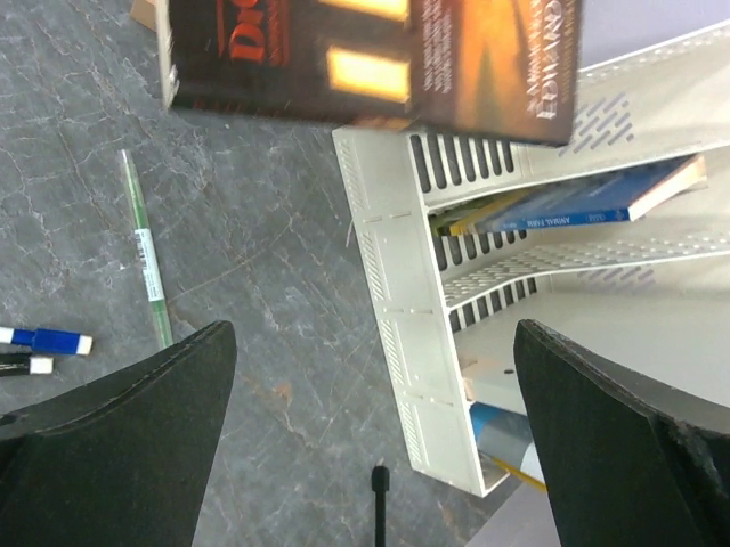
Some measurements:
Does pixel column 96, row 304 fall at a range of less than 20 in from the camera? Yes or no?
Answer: yes
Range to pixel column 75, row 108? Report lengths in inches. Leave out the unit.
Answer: 12.4
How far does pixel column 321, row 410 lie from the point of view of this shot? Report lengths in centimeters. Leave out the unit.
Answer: 41.5
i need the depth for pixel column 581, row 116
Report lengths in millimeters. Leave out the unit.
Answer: 509
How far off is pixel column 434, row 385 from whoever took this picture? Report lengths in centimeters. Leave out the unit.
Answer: 41.3
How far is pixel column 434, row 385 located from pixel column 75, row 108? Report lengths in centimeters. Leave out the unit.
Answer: 32.7
